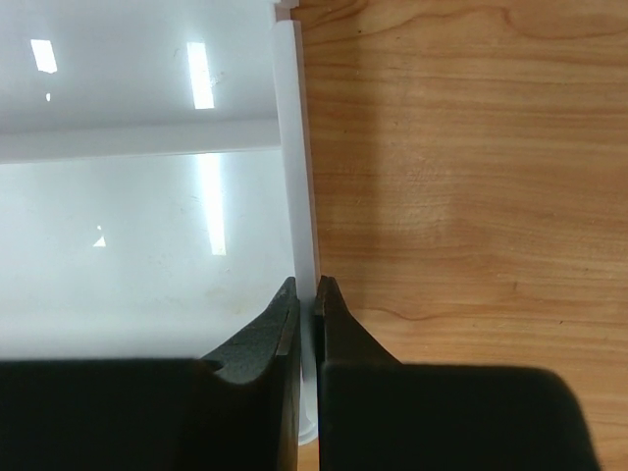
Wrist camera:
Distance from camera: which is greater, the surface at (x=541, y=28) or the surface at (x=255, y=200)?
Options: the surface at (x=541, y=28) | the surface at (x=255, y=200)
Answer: the surface at (x=255, y=200)
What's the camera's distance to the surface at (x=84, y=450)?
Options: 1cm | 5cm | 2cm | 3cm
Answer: 3cm
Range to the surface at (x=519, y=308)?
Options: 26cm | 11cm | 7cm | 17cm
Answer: 17cm
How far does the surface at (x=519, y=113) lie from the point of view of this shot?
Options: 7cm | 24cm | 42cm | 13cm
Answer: 13cm
